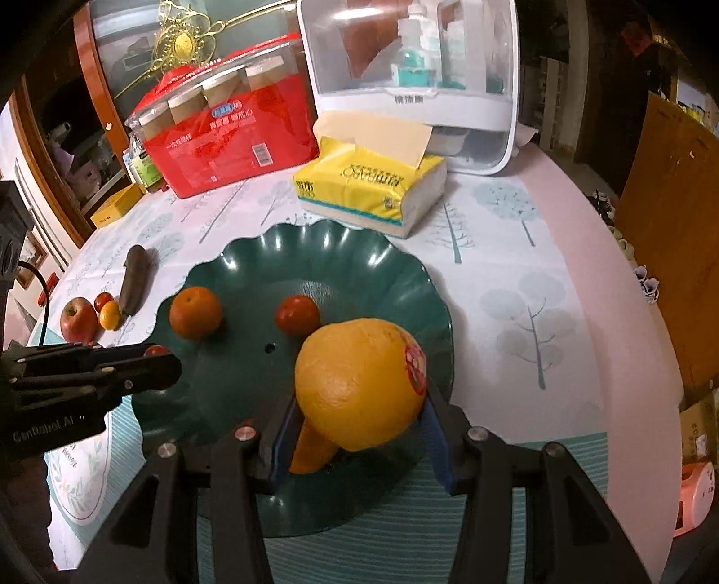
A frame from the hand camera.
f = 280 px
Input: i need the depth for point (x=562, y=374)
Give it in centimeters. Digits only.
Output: 14.8
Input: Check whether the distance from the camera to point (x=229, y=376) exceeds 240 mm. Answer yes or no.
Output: No
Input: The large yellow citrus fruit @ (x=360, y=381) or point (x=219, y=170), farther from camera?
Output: point (x=219, y=170)
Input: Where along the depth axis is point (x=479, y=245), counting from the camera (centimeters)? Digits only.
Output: 22.6
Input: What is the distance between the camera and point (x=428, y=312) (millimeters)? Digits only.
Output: 168
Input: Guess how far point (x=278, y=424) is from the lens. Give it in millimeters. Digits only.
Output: 82
